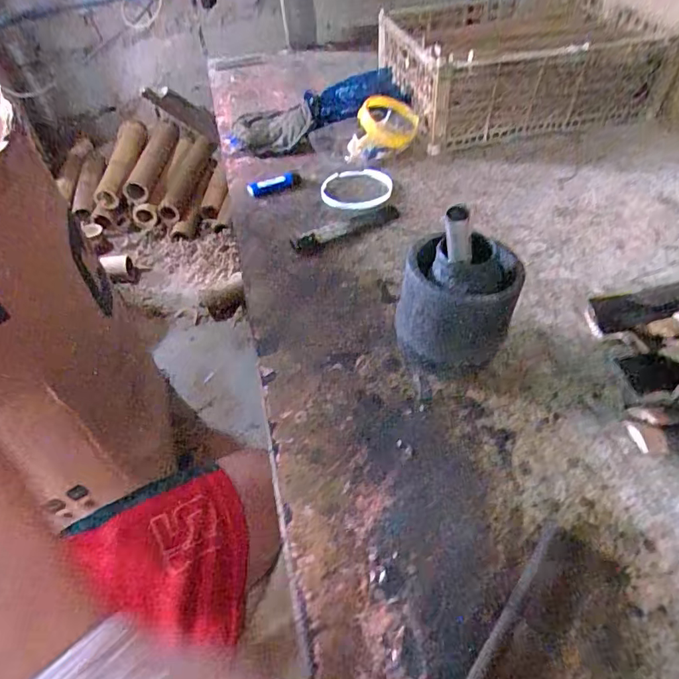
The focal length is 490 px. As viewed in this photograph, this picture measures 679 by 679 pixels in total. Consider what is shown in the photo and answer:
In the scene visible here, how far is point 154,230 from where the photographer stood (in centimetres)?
150.3

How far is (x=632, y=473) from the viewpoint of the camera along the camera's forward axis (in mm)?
408

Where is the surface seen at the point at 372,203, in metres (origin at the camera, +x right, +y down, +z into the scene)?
(0.047, -0.189, 0.690)

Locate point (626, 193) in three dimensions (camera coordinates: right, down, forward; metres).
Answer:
(0.399, -0.203, 0.688)

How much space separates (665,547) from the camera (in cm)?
36.6

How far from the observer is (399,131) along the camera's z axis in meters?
0.78

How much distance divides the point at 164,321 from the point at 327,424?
1020mm

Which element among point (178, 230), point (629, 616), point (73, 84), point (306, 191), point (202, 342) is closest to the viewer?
point (629, 616)

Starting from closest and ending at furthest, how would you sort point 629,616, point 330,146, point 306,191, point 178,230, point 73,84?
point 629,616 < point 306,191 < point 330,146 < point 178,230 < point 73,84

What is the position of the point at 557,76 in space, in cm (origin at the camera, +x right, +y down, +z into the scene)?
(34.1, -41.1, 77.3)

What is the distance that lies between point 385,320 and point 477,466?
18.7cm

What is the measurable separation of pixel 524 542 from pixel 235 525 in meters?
0.27

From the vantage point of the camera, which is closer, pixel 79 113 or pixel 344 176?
pixel 344 176

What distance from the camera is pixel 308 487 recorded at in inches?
16.14

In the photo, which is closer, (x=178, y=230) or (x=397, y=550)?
(x=397, y=550)

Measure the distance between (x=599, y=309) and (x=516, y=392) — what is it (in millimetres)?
122

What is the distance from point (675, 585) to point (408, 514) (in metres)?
0.19

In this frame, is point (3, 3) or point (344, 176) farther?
point (3, 3)

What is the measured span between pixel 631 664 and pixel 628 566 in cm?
6.3

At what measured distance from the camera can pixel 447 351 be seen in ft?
1.55

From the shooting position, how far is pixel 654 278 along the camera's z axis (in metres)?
0.57

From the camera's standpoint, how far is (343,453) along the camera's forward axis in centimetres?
43.1

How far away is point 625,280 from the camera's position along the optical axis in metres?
0.58
